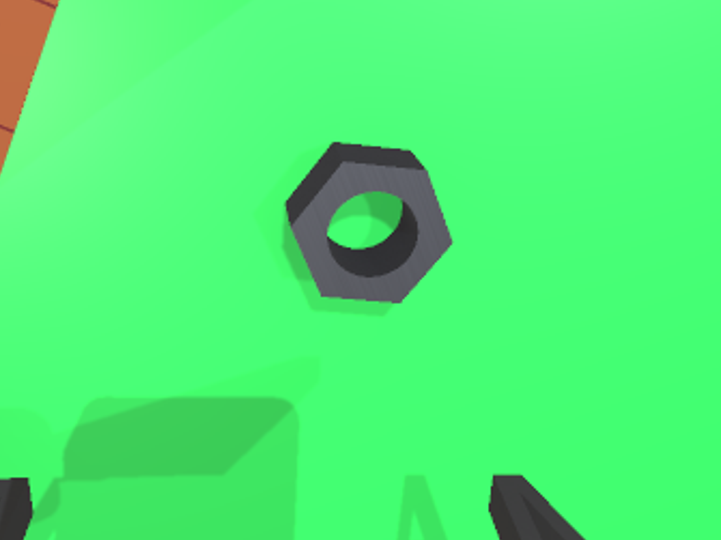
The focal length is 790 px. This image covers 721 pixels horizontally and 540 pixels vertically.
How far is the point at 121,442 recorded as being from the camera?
167 mm

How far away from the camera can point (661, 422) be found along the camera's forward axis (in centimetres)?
18.6

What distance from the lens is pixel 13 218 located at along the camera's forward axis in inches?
5.63

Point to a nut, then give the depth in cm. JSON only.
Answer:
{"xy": [384, 259], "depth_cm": 15.0}

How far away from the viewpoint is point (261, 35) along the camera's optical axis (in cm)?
13.7

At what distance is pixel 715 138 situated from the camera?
0.160 metres

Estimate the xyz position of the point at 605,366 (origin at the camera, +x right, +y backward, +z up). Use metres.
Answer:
(0.052, -0.178, -0.021)

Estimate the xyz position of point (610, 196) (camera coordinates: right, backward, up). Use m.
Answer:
(0.049, -0.161, 0.015)

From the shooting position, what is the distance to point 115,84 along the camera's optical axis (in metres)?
0.136

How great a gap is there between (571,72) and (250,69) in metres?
0.059

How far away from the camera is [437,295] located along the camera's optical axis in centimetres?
16.4

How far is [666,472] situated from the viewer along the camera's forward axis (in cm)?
19.3
